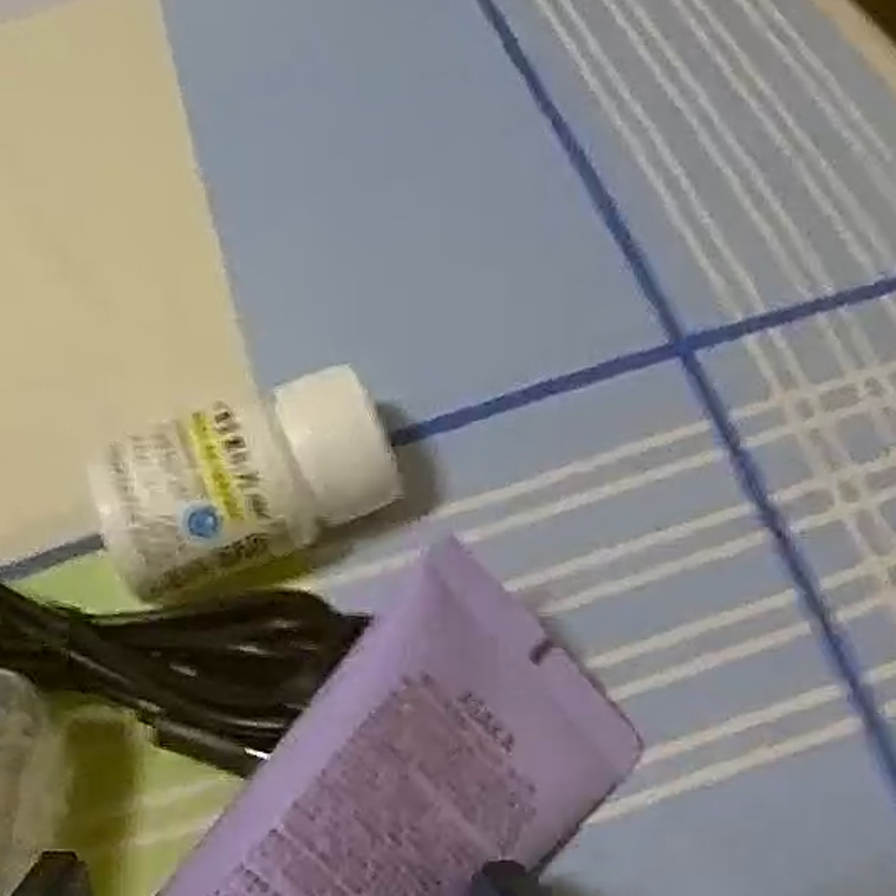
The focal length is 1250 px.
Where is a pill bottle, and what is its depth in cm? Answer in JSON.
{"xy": [213, 490], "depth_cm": 19.9}
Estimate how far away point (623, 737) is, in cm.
18.5
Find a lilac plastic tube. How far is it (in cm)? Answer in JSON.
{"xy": [455, 740], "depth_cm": 16.9}
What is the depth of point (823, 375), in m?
0.21
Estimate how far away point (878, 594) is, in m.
0.19
